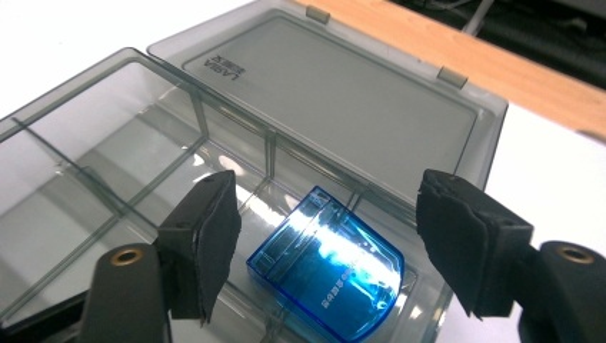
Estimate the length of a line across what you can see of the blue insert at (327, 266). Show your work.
True size ≈ 5.7 cm
Edge pixels: (279, 227), (386, 314)
Apparent size = √((386 − 279)² + (314 − 227)²) = 138 px
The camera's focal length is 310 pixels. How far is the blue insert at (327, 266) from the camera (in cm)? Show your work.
Depth = focal length × true size ÷ apparent size = 310 × 5.7 ÷ 138 = 12.8 cm
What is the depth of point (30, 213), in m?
0.156
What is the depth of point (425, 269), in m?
0.159
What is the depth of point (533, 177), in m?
0.197
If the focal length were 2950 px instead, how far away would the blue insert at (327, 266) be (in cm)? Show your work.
Depth = focal length × true size ÷ apparent size = 2950 × 5.7 ÷ 138 = 121.8 cm
